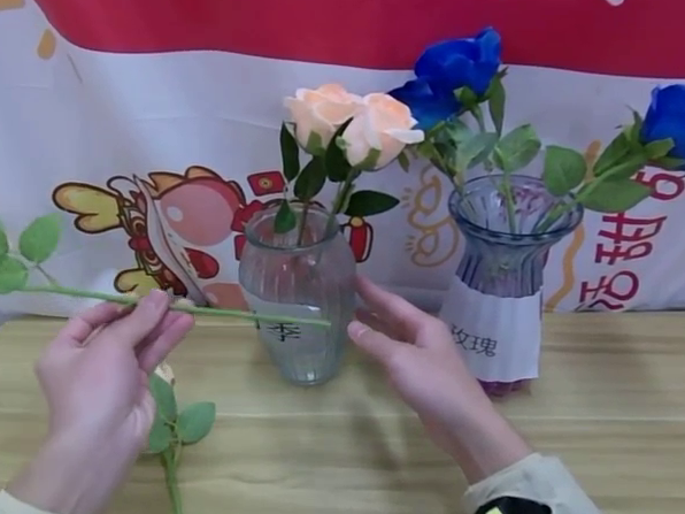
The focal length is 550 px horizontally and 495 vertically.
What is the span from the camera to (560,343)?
1.970ft

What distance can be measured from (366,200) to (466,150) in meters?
0.090

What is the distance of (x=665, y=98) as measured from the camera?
0.372 metres

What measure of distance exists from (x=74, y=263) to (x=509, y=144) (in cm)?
49.0

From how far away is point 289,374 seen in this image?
0.550 metres

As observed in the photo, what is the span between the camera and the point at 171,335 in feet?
1.322

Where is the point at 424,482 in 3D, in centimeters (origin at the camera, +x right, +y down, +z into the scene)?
(6.9, 21.3, 46.5)

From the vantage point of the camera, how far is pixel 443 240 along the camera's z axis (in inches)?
23.81

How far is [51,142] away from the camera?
0.546 metres

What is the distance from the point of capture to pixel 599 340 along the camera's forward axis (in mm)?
601

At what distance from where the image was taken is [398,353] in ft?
1.279

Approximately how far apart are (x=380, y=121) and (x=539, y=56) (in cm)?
19.8

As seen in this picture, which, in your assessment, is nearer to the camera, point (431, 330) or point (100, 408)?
point (100, 408)

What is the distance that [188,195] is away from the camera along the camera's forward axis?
0.560m

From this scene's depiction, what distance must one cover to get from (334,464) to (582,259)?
351 mm

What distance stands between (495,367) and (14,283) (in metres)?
0.407

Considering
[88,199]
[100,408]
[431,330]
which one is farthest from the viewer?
[88,199]

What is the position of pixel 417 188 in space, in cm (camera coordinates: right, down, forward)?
(7.5, -7.6, 55.9)

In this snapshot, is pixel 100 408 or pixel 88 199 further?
pixel 88 199

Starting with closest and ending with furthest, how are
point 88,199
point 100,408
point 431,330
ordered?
point 100,408, point 431,330, point 88,199

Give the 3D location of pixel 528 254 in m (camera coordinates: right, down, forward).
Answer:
(0.148, -0.002, 0.444)

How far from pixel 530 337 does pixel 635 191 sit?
6.23 inches
